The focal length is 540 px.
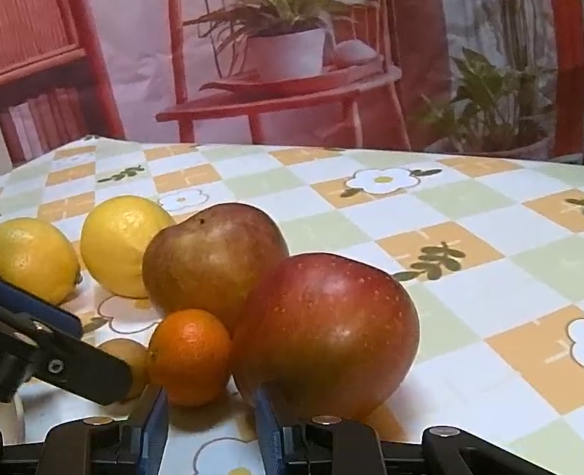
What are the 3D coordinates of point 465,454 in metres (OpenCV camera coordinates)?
(0.031, 0.037, 0.085)

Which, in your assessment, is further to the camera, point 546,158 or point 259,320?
point 546,158

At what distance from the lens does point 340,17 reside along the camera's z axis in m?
0.918

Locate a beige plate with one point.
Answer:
[11, 418]

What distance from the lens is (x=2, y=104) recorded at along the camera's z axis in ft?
2.652

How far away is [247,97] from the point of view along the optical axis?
93.4cm

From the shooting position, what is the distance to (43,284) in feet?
0.883

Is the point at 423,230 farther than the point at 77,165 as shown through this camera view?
No

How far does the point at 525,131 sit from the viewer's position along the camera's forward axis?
43.60 inches

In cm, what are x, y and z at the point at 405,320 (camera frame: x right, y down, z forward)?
(3.7, 2.6, 17.0)

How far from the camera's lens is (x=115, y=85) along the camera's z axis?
858 mm

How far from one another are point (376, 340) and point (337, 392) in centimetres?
2.0

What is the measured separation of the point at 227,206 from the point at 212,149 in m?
0.315

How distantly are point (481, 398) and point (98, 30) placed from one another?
2.747ft

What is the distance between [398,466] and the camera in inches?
3.64

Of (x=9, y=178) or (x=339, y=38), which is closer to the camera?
(x=9, y=178)

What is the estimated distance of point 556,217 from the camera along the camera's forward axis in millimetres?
315

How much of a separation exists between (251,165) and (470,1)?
75.0 centimetres
